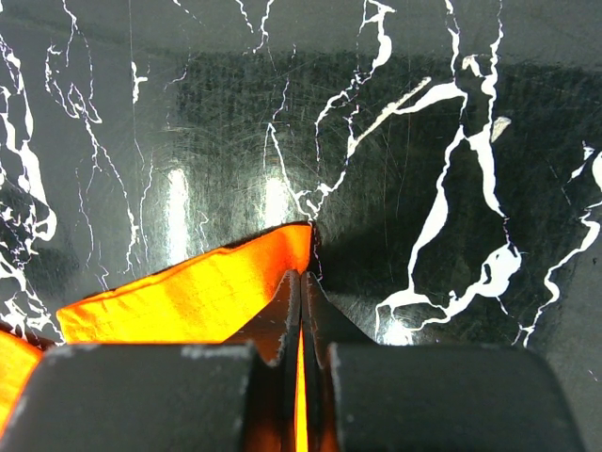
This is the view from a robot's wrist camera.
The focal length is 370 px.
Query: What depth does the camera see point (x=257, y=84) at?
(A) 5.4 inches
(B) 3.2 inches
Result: (A) 5.4 inches
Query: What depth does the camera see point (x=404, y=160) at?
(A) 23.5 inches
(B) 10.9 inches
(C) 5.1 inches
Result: (C) 5.1 inches
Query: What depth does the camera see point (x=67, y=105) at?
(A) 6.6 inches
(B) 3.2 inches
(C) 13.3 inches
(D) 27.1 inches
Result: (A) 6.6 inches
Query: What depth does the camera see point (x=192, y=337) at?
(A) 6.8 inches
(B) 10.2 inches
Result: (A) 6.8 inches
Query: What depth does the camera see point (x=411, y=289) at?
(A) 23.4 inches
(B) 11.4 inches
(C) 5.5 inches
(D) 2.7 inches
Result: (C) 5.5 inches
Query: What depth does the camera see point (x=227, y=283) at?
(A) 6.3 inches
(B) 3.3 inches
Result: (A) 6.3 inches
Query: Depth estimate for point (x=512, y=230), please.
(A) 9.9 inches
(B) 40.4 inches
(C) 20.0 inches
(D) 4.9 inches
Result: (D) 4.9 inches
